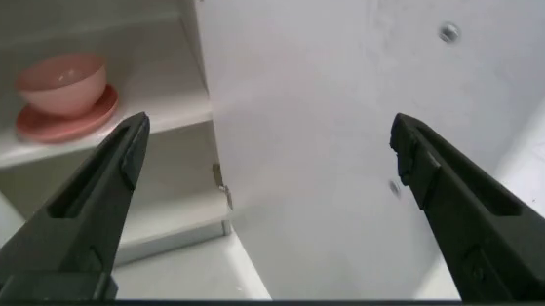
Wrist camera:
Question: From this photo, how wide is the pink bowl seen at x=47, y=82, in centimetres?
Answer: Maybe 13.9 cm.

